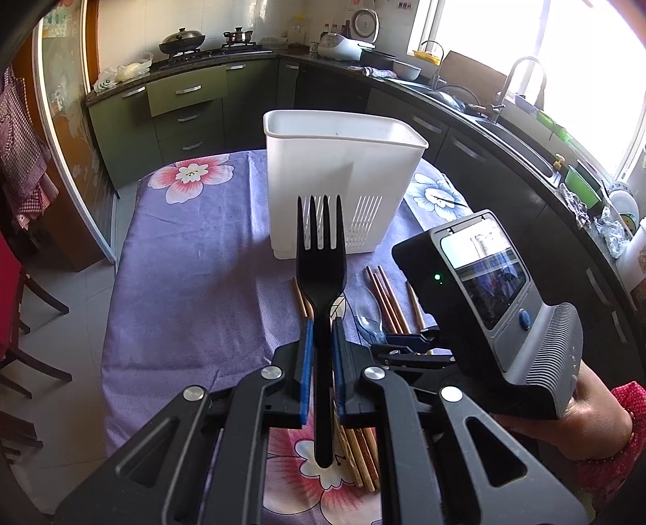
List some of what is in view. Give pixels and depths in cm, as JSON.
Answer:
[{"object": "black fork", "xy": [322, 259], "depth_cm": 13.1}, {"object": "white slotted bin", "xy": [343, 178], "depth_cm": 20.6}]

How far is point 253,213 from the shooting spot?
0.330 metres

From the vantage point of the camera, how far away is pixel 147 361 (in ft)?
0.636

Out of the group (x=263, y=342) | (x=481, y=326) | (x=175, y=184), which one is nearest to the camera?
(x=481, y=326)

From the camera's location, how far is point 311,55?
1.220 meters

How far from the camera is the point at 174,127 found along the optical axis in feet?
3.969

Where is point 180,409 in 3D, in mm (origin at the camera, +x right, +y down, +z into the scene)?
(-42, 43, 56)

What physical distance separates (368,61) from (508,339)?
55.60 inches

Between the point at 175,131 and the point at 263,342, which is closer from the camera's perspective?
the point at 263,342

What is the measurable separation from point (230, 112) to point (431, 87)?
126.1cm

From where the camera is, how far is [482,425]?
4.8 cm

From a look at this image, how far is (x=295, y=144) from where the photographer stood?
170mm

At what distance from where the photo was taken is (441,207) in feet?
1.341

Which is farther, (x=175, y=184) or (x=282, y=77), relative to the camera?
(x=282, y=77)

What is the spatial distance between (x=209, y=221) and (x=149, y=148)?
1.483 m

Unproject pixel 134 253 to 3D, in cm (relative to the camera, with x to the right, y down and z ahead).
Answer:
(-25.1, -1.5, 26.7)

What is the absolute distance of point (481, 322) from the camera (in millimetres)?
88

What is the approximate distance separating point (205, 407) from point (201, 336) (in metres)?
0.184
